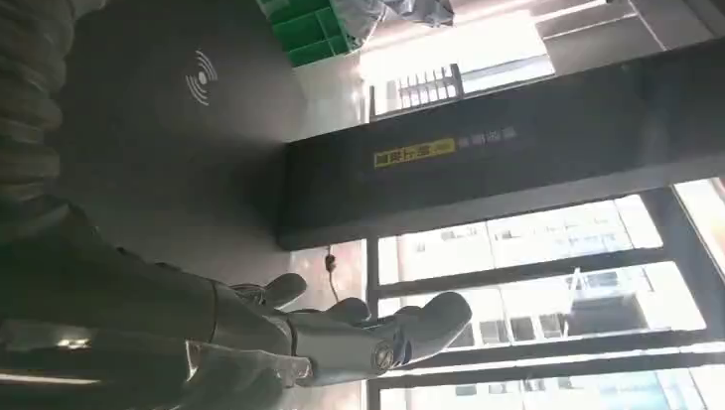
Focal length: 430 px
depth at the spot at pixel <149, 96>: 31.2 cm
range to the spot at pixel <619, 37>: 328.8 cm
the spot at pixel <498, 134> depth: 45.7 cm
viewer distance to the spot at pixel <714, 169>: 38.9 cm
sensor-to-spot at pixel <672, 83> distance: 42.4 cm
extra camera distance the spot at pixel <606, 6> compared to the spot at pixel <389, 171>: 290.9 cm
